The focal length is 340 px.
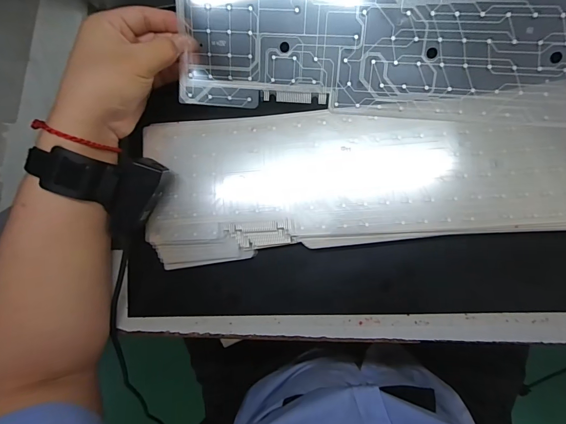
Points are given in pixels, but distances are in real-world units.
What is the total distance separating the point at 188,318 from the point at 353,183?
20.4 cm

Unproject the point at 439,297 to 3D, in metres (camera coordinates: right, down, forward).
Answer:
(0.138, 0.075, 0.295)

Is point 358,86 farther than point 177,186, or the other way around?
point 177,186

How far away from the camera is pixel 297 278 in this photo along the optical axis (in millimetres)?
322

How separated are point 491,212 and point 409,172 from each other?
0.245 ft

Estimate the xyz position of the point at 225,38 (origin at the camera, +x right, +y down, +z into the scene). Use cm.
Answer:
(-5.1, -15.5, 30.7)

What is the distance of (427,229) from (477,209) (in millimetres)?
44

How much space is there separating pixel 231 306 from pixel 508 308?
247mm

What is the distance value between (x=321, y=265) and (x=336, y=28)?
20.8 cm

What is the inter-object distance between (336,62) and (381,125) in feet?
0.223

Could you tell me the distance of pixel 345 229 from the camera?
295 mm

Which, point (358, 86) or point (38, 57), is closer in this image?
point (358, 86)

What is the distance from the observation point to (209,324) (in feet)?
1.090

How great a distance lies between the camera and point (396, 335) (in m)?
0.302

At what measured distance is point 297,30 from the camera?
0.295m

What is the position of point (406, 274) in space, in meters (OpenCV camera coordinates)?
(0.110, 0.055, 0.301)

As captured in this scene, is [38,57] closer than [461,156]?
No

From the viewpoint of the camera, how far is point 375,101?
297mm

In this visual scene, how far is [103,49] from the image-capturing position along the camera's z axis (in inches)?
11.16

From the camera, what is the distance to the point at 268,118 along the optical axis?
320 mm

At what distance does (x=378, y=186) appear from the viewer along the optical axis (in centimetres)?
29.4
